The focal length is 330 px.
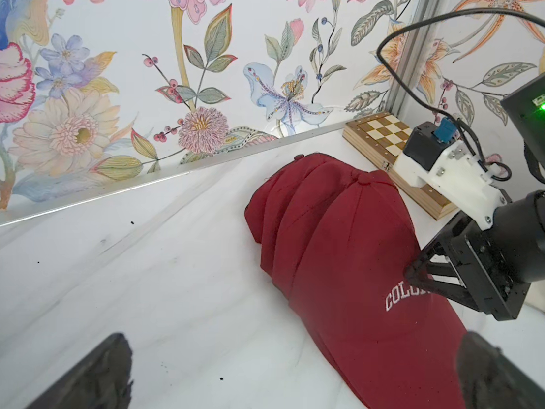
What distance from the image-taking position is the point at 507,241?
0.778 ft

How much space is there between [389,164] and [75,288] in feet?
1.57

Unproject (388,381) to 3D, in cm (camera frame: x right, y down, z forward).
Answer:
(11.7, 16.3, 34.2)

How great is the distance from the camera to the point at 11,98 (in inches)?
16.20

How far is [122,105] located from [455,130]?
17.02 inches

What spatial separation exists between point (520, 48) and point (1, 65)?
75.8 centimetres

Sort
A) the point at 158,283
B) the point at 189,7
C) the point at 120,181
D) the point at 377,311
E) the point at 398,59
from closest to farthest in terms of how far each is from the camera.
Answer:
the point at 377,311 → the point at 158,283 → the point at 189,7 → the point at 120,181 → the point at 398,59

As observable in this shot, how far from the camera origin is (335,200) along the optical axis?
0.35m

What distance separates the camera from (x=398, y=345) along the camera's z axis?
35.2 centimetres

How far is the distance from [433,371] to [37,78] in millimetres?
545

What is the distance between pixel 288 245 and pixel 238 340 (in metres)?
0.11

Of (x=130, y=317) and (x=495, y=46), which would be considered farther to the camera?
(x=495, y=46)

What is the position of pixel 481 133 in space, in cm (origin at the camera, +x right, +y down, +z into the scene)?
(41.8, -13.4, 62.2)

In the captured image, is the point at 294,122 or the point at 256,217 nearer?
the point at 256,217

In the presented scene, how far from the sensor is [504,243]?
0.24m

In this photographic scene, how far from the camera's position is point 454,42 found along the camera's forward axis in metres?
0.61

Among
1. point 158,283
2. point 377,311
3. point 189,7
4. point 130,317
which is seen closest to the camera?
point 377,311

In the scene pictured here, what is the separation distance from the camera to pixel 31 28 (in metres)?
0.38

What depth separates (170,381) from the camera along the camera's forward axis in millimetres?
346

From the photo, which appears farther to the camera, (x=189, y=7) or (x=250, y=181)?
(x=250, y=181)

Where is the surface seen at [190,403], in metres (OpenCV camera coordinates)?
(-0.074, 0.170, 0.336)

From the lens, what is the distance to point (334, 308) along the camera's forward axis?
0.35 meters

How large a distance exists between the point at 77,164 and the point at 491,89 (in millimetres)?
716
